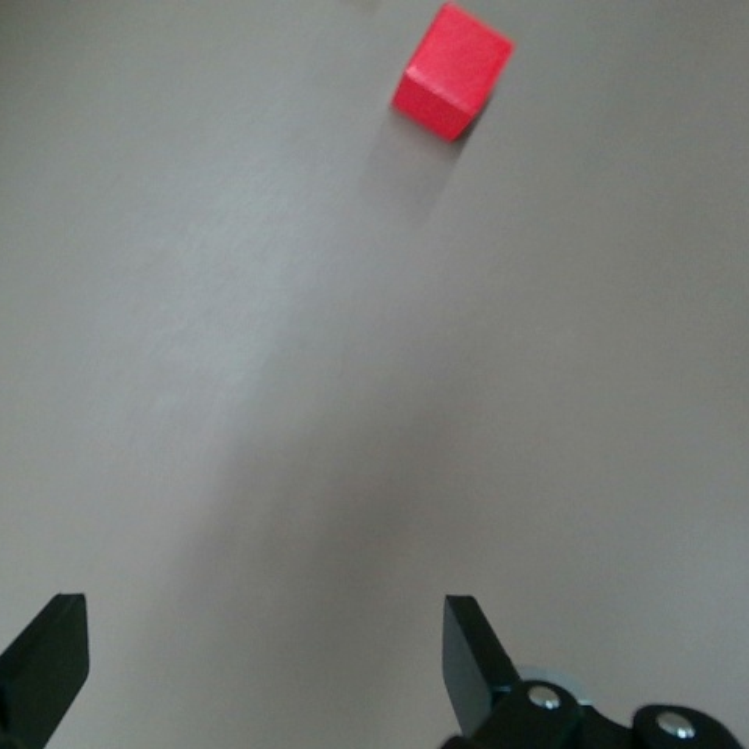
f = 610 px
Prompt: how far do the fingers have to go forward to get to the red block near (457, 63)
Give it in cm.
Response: 20.3 centimetres

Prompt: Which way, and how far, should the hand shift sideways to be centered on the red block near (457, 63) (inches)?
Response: right 3.9 inches

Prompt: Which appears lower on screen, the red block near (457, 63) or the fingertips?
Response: the fingertips

